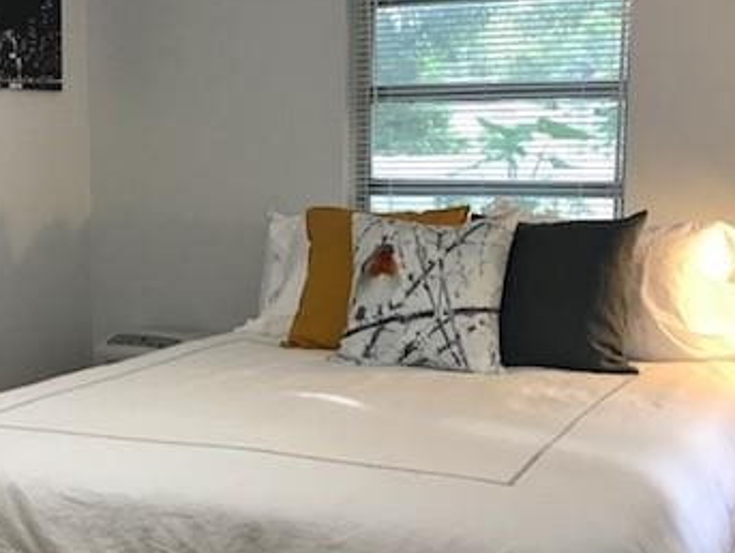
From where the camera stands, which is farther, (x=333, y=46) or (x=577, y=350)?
(x=333, y=46)

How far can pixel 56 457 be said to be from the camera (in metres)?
2.19

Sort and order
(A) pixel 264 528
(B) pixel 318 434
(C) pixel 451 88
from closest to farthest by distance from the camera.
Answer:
(A) pixel 264 528 → (B) pixel 318 434 → (C) pixel 451 88

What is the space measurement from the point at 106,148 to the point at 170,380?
167 centimetres

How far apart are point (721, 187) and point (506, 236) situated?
0.74 metres

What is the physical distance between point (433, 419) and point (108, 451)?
0.64 metres

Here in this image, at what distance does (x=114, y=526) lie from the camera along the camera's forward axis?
203cm

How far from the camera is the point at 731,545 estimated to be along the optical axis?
238 cm

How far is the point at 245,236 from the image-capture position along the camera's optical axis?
416cm

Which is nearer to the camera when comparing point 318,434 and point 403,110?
point 318,434

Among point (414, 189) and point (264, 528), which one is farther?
point (414, 189)

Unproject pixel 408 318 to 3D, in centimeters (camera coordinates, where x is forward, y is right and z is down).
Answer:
(308, 10, 10)

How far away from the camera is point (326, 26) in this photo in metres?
3.97

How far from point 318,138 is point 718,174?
1.24 metres

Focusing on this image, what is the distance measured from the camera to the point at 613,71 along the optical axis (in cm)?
365

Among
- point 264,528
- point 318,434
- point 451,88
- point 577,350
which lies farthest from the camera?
point 451,88

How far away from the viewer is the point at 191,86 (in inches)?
165

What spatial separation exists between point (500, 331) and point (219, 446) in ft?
3.46

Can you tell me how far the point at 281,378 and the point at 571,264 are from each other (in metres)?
0.76

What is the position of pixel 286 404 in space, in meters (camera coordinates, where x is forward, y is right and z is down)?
(2.60, -0.17, 0.26)

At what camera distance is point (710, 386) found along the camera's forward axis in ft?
9.51

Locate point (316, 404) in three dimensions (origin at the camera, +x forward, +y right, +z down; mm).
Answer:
(2602, -106, 264)

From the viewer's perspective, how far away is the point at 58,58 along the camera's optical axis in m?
4.19
